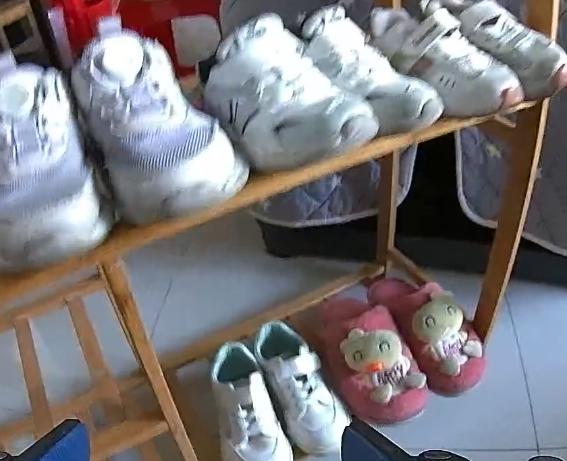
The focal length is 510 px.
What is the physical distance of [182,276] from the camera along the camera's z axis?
86.7 cm

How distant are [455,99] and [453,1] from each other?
4.70 inches

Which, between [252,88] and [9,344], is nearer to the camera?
[252,88]

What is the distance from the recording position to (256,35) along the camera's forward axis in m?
0.311

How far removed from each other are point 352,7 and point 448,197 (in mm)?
314

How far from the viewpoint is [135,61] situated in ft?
0.989

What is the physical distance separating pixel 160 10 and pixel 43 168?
2.529ft

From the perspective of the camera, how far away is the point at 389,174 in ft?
2.270

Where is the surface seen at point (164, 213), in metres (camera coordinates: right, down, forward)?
(-0.060, -0.009, 0.255)

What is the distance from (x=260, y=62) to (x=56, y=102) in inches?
5.12

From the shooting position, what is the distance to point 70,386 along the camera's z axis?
2.242 ft

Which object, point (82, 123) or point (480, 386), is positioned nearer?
point (82, 123)

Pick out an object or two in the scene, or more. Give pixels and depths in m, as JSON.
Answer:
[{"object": "wooden shoe rack", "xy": [508, 216], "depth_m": 0.516}]

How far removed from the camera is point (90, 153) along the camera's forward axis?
0.288 m

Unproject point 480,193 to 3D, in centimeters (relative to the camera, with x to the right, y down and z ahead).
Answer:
(29.4, -6.2, 71.6)

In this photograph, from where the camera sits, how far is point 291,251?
0.871 meters

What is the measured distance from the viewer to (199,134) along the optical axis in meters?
0.278

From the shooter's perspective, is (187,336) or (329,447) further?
(187,336)
